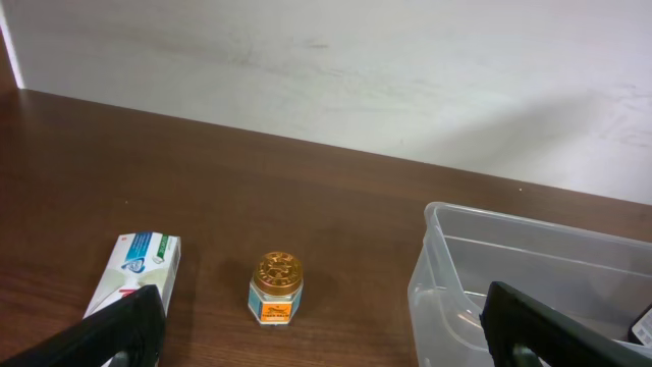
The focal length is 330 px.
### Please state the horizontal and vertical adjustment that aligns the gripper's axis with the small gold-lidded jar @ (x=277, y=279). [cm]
Go 3.8 cm left and 10.6 cm down.

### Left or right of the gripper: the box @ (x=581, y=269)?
Right, I think.

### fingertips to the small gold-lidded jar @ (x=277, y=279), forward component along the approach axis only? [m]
0.126 m along the approach axis.

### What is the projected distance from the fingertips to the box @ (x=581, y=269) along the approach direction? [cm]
17.8 cm ahead.

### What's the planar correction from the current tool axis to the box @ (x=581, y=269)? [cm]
Move the gripper 24.5 cm right and 14.1 cm down.

